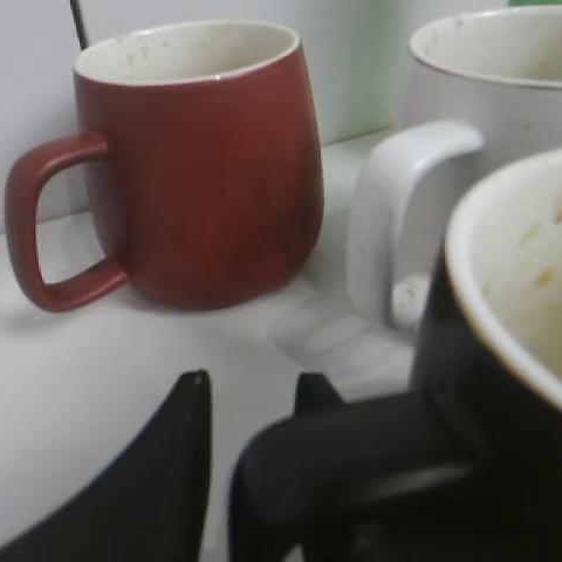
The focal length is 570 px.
**Set the gripper width for the dark red mug @ (x=198, y=141): how wide is it?
Options: 10.3 cm | 43.4 cm | 21.1 cm | 89.0 cm**
10.3 cm

**Can you measure the dark red mug @ (x=198, y=141) to the white mug @ (x=511, y=84)?
Options: 5.7 cm | 12.5 cm | 8.5 cm | 3.9 cm**
8.5 cm

**Work out how far the dark red mug @ (x=198, y=141) is from the camera's viewpoint.
Options: 17.3 cm | 8.4 cm**
17.3 cm

